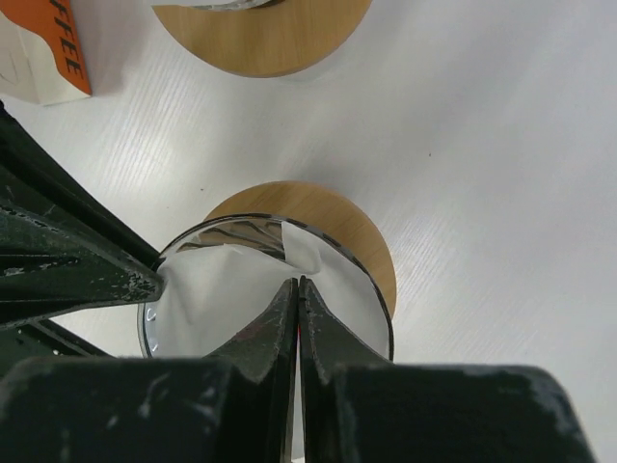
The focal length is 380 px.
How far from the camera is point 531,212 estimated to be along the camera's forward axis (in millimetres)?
322

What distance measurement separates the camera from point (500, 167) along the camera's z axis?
317 mm

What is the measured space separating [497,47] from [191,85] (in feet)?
0.841

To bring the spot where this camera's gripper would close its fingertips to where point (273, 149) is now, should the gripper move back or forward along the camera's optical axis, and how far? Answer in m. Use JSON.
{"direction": "forward", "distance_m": 0.185}

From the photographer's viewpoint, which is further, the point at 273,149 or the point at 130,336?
the point at 130,336

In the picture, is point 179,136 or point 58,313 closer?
point 58,313

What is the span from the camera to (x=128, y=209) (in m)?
0.361

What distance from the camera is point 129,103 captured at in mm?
339

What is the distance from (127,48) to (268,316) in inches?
12.94

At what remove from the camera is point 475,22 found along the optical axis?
29.5 centimetres

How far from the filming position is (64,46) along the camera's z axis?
0.304m

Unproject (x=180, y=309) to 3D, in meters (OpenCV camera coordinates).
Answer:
(-0.054, 0.032, 0.160)

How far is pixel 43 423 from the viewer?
0.030 meters

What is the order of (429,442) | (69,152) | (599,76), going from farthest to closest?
(69,152) > (599,76) > (429,442)

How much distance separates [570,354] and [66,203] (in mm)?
409

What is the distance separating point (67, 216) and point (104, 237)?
0.014m

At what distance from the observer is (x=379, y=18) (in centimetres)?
30.2

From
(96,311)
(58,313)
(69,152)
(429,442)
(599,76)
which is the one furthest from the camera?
(96,311)

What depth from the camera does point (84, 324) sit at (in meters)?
0.395

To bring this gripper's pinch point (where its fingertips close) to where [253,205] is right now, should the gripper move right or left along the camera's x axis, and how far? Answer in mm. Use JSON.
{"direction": "left", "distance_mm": 26}

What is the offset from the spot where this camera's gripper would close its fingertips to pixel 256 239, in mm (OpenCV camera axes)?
(-17, -18, 4)

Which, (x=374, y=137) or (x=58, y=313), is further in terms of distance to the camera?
(x=374, y=137)

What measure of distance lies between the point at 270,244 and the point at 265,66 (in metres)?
0.092

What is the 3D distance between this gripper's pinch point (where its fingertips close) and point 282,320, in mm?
51

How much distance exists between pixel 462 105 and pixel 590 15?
4.32 inches

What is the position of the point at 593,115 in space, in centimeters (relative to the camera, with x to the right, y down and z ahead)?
(22.9, -9.6, 30.0)

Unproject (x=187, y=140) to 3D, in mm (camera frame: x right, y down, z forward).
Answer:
(-109, -85, 341)
